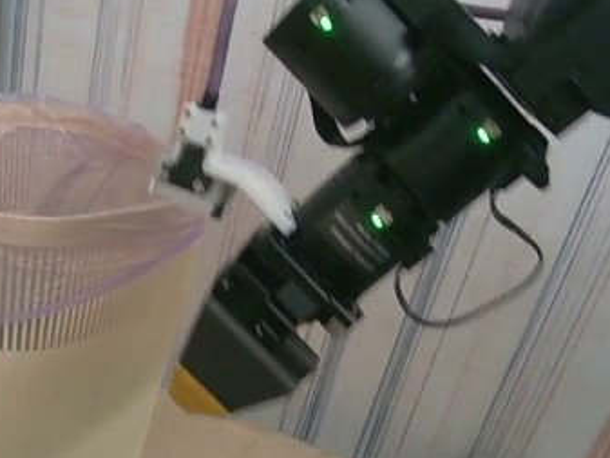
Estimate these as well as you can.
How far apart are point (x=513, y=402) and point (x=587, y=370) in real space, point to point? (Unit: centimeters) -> Approx. 8.0 centimetres.
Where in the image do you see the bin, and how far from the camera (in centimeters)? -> (x=15, y=324), 43.8 centimetres
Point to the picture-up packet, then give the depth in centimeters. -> Not visible.
